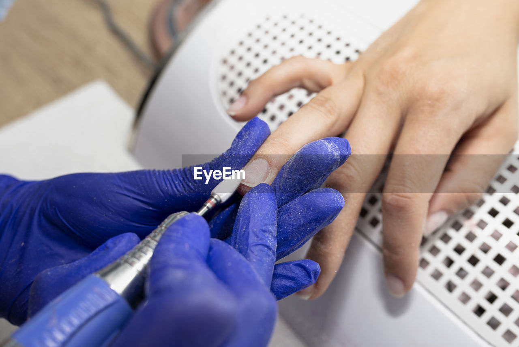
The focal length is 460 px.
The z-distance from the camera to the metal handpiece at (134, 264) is 18.0 centimeters.
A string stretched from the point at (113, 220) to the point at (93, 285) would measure 7.4 centimeters.
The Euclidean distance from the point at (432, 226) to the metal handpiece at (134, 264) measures 15.1 centimeters.
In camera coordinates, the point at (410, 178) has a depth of 23.5 centimeters.
